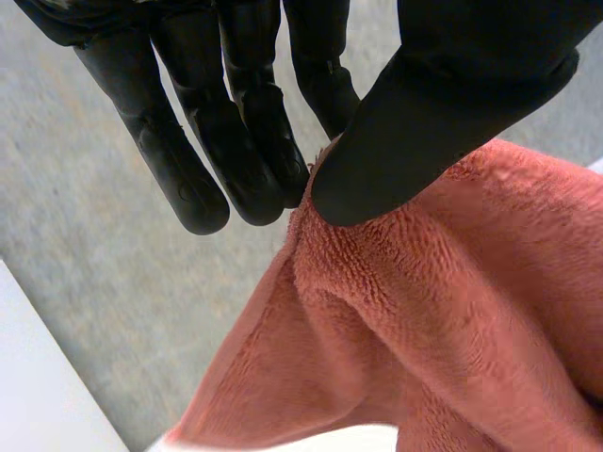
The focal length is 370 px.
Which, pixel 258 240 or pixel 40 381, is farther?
pixel 258 240

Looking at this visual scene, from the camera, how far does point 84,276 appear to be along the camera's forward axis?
62.8 cm

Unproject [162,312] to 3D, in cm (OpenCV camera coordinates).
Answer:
(-24.9, 14.8, 65.7)

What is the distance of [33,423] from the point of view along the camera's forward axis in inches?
18.81

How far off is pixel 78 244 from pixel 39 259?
0.066 metres

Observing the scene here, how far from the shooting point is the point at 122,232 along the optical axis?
63.9 cm

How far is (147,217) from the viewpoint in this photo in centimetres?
64.6

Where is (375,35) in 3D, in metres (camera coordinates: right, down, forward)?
(0.144, -0.382, 0.723)

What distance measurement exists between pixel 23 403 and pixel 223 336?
29.9 cm

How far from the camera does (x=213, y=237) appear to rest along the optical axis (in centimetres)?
67.0

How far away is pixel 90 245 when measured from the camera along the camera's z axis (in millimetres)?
629

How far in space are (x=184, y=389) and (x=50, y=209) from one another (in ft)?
1.275

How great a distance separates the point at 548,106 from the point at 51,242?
1.028 meters

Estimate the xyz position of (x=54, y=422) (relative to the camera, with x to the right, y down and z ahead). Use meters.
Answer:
(-0.346, 0.270, 0.511)

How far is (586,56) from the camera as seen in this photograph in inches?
32.47

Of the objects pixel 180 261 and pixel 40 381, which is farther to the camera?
pixel 180 261

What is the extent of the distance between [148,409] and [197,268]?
265mm

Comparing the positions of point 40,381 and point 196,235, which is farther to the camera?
point 196,235

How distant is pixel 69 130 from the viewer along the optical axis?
0.616 metres

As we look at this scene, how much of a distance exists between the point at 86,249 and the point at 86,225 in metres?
0.040

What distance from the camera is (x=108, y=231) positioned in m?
0.634
